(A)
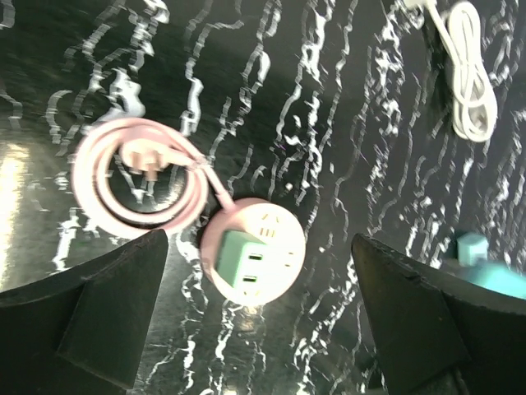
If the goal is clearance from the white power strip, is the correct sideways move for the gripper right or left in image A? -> left
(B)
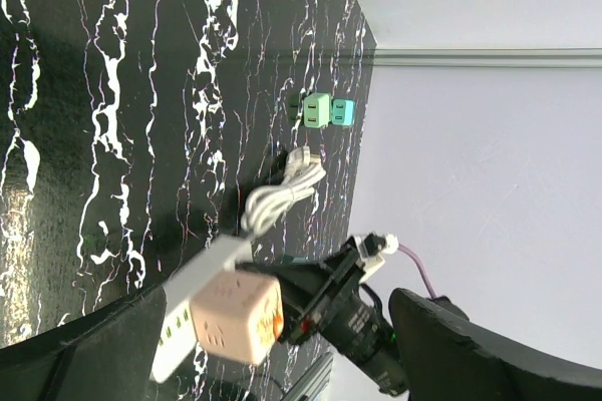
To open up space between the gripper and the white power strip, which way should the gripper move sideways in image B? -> right
